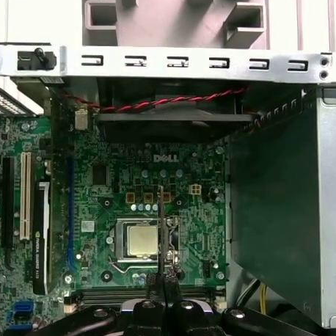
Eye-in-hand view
What depth would a depth sensor at the camera report for the processor socket at (139, 240)? Use m.
0.294m.
Distance of the processor socket at (139, 240) relative to the point at (80, 198)? Use m.
0.075m.
I want to know how far the point at (177, 145) is from the camera. Use m.
0.310m.
Report the depth value at the point at (80, 198). Use m.
0.294m.
how far away is the point at (322, 54) from the camera in this shot
Use m.
0.164m.
Work out whether the point at (16, 240) or the point at (195, 30) is the more distant one.
The point at (195, 30).
Please tell me the depth of the point at (311, 122) as seen from the camera. Use m.
0.183m.
